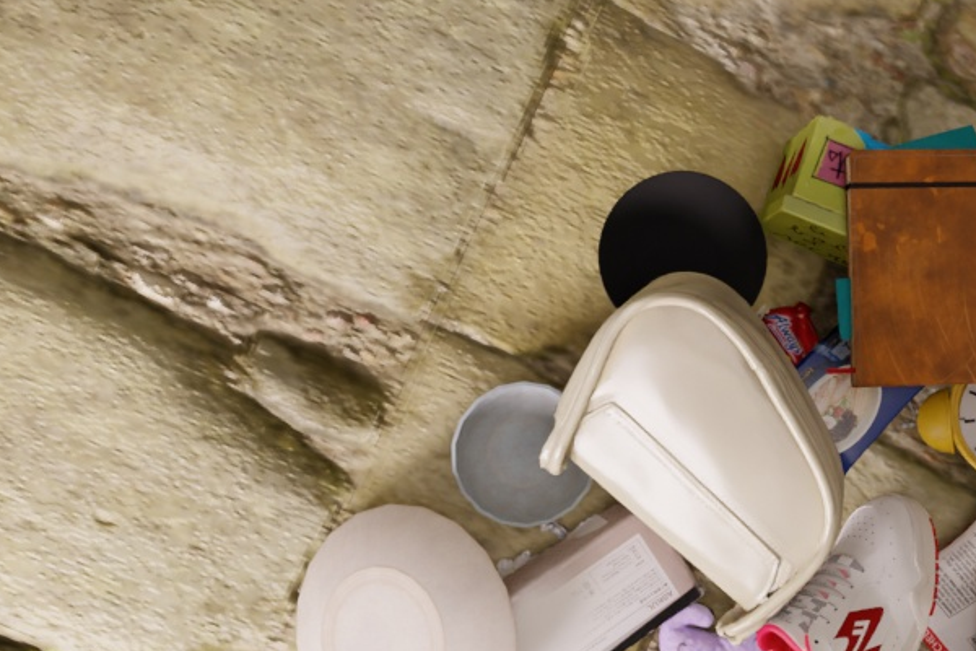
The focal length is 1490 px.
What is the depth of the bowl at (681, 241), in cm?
110.7
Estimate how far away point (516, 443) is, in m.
1.085
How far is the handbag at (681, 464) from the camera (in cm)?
105.8
